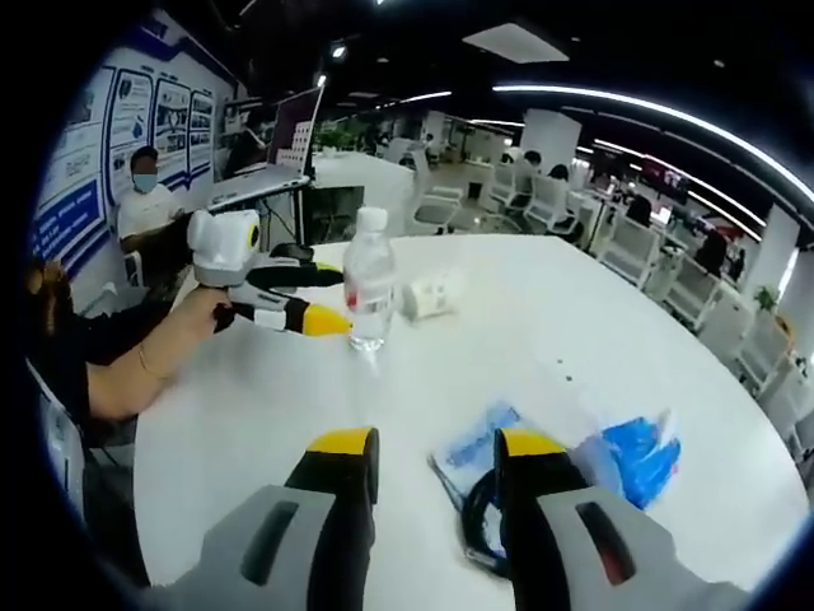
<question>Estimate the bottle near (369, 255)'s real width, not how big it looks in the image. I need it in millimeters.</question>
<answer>Around 54 millimeters across.</answer>
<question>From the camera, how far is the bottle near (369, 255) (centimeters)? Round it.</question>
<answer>27 centimeters.</answer>
